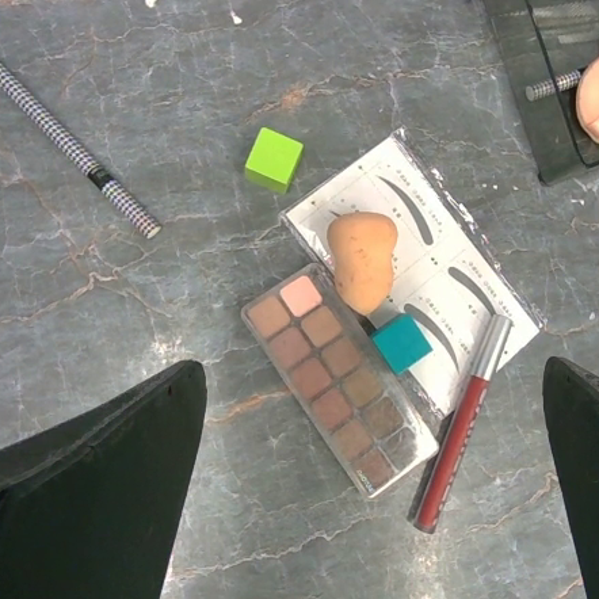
To drop the white eyebrow card seen at (432, 278) out of the shot soonest, which way should the camera pan, left or right?
left

If someone named the wrong side of the checkered pencil seen at (67, 142) for the peach sponge from the camera's view, which side would the error say: right or left?
left

Suppose the teal cube seen at (400, 342) gets towed away from the checkered pencil seen at (67, 142). Which side of the teal cube seen at (400, 342) is at the front, right or left?
right

Does hugging the left side of the frame give less or more clearance from the white eyebrow card seen at (432, 278) than hugging the right side?
more

Pick the item nearer the photo's left edge: the brown eyeshadow palette or the red lip pencil seen at (460, 427)?
the brown eyeshadow palette

If a horizontal line swept down the image from its top edge, which would it touch first, the green cube seen at (273, 157) or the peach sponge?
the green cube

